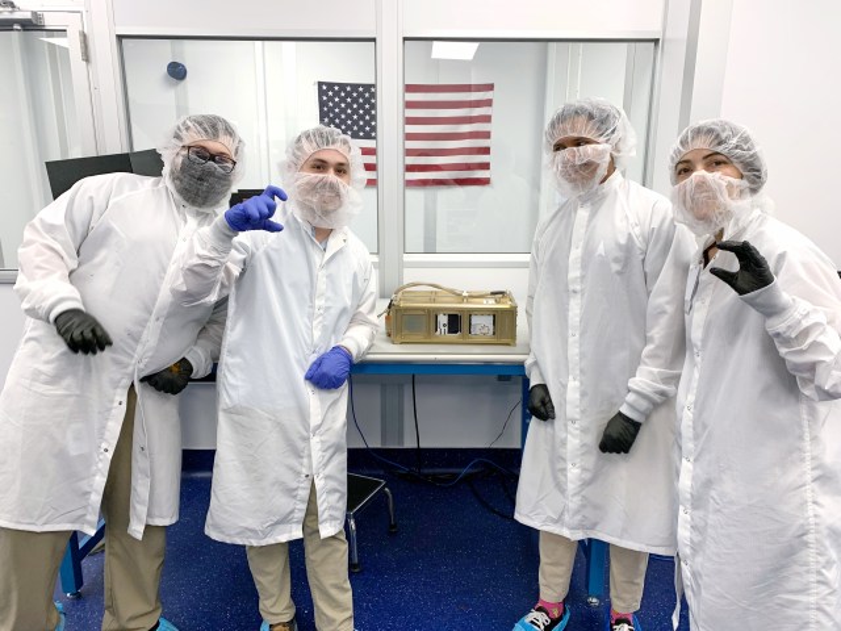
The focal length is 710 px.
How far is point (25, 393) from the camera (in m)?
2.064
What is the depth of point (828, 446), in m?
1.733
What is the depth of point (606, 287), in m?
2.173
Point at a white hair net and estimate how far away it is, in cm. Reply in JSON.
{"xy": [724, 146], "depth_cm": 183.3}
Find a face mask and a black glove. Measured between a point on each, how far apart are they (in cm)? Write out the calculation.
Face mask: at (708, 201), depth ≈ 182.3 cm
Black glove: at (747, 268), depth ≈ 166.4 cm
Difference across the image ≈ 18.5 cm
Depth difference = 182.3 - 166.4 = 15.9 cm
Straight-line distance = √(difference across the image² + depth difference²) = √(18.5² + 15.9²) = 24.4 cm
